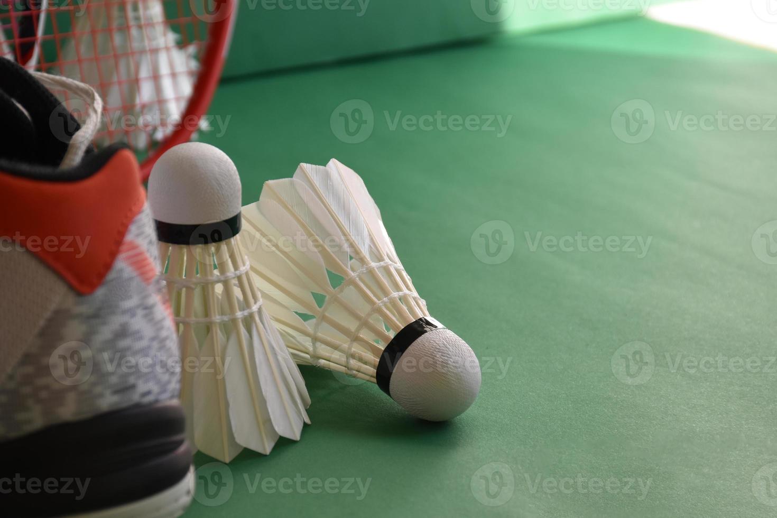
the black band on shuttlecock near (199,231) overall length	0.022m
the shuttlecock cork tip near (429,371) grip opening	0.025m
